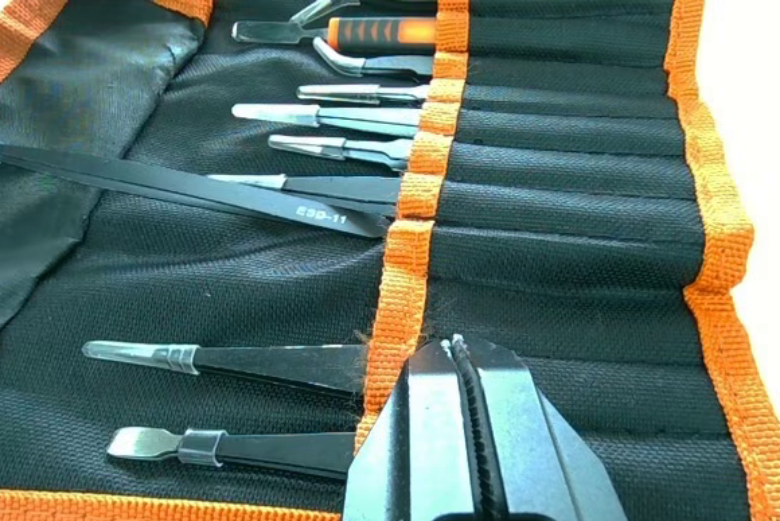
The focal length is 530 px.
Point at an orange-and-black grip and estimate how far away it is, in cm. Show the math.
Pixel: (350, 34)
Edge pixels: (328, 36), (435, 36)
Apparent size = 435 − 328 = 107 px
Actual size ≈ 3.2 cm
Distance from the camera = focal length × actual size / apparent size = 530 × 3.2 / 107 = 15.9 cm
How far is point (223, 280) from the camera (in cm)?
12.2
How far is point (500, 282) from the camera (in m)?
0.12
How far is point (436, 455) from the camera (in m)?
0.06
